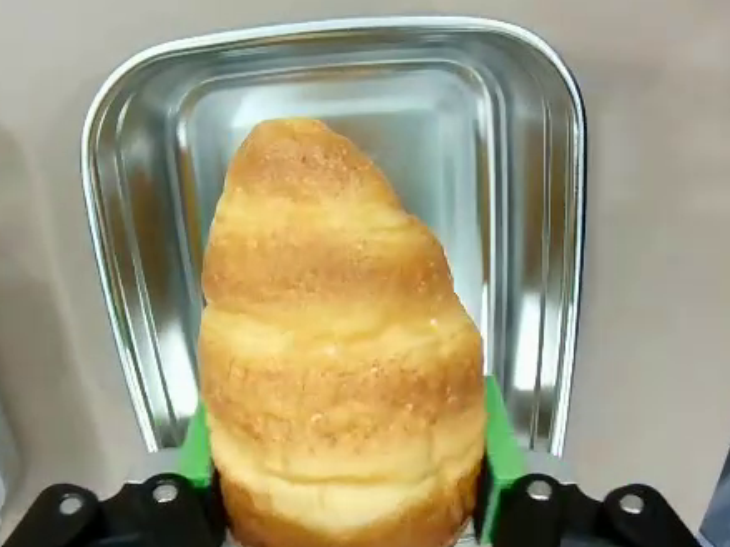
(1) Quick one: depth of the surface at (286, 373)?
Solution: It's about 0.098 meters away.
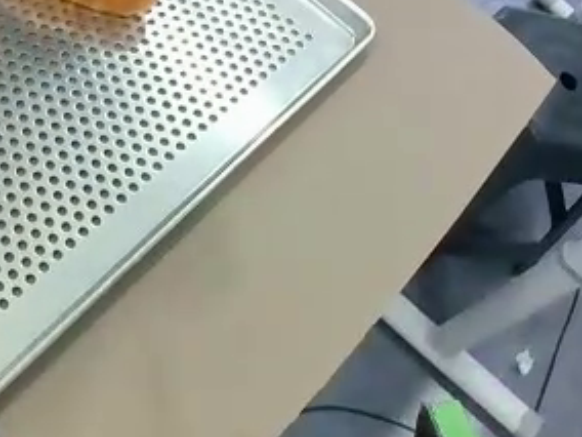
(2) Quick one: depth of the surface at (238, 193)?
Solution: It's about 0.353 meters away.
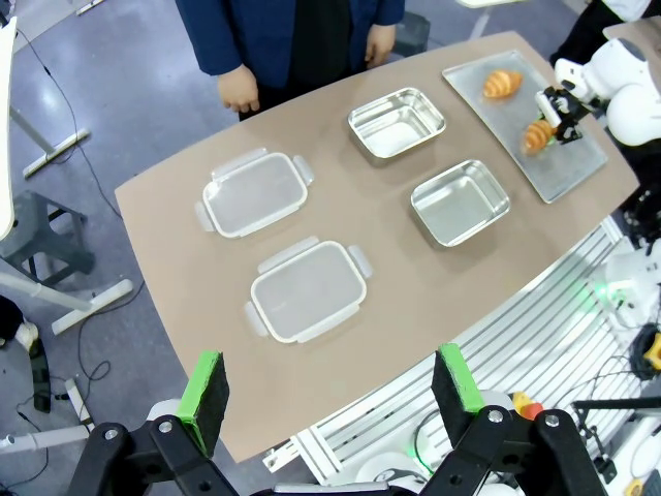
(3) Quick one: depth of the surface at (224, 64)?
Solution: It's about 0.689 meters away.
